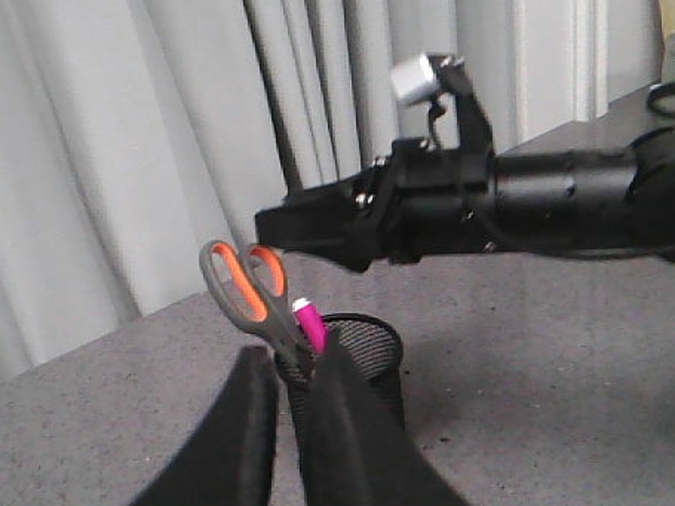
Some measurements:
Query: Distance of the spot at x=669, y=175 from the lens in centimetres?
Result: Approximately 34.7 centimeters.
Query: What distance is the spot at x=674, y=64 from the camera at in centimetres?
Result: Looks like 93.8 centimeters.
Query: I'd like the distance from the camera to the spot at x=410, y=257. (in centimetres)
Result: Maybe 40.1 centimeters.
